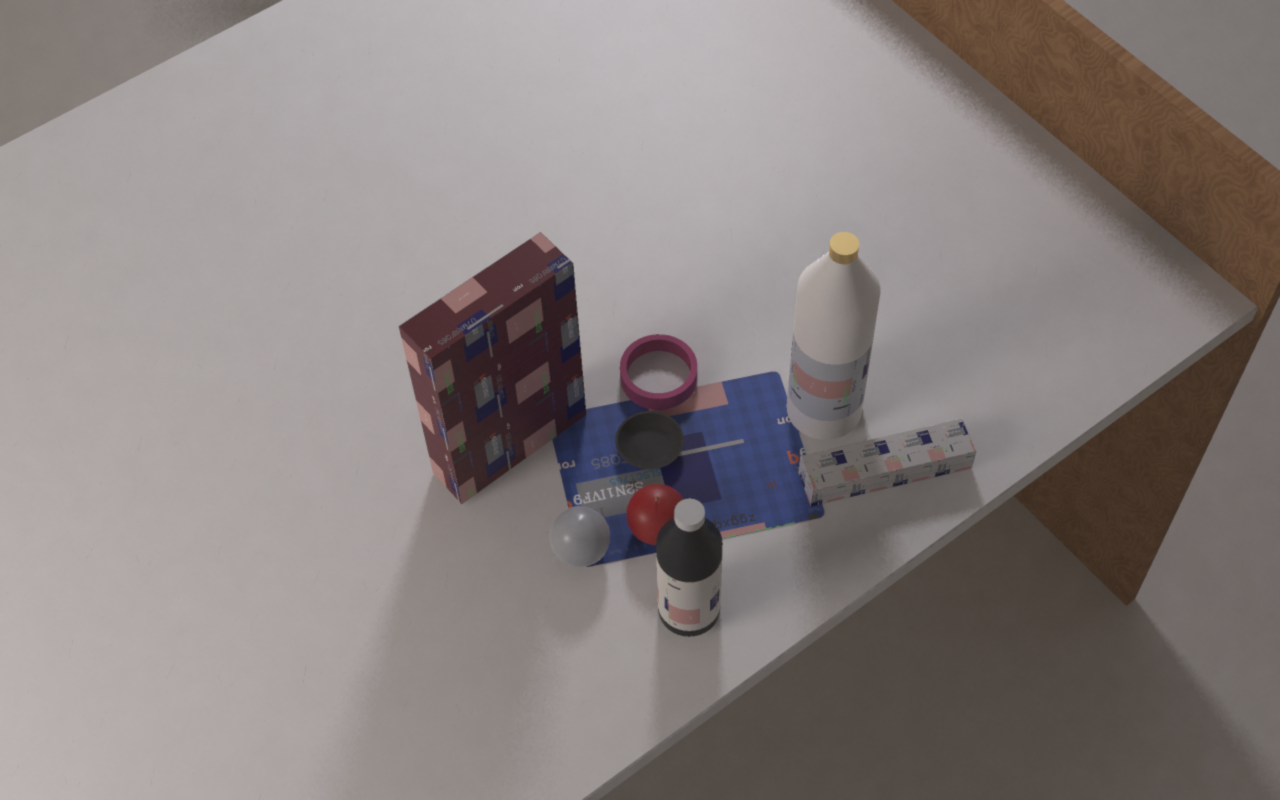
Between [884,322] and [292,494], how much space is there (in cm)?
73.0

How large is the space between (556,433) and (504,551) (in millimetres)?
160

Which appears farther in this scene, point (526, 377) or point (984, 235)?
point (984, 235)

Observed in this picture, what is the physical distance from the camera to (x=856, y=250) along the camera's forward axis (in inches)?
70.71

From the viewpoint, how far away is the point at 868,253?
7.170 feet

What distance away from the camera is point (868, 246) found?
2.191 metres

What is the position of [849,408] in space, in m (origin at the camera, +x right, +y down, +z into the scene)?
(0.237, 0.010, 1.994)

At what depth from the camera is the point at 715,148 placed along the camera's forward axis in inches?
89.90

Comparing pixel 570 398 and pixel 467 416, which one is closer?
pixel 467 416

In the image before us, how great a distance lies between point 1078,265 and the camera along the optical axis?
2.169m

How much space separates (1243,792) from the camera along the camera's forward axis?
8.595ft

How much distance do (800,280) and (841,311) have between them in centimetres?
6.2

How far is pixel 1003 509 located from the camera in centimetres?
288.9

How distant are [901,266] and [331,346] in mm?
703

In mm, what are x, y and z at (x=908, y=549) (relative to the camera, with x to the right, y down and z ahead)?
(298, 166, 1960)

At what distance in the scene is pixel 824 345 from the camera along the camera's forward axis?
188.3cm

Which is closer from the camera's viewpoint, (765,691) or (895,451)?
(895,451)
